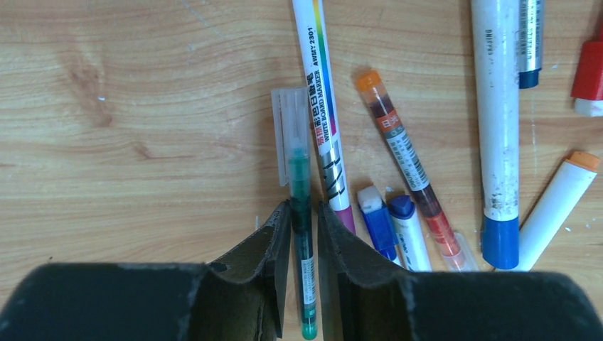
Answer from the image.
Say the depth of the surface at 417,160.
Answer: 13.8 centimetres
Say the depth of the surface at 377,69.
Answer: 13.0 centimetres
Say the depth of the surface at 454,14.
Answer: 12.3 centimetres
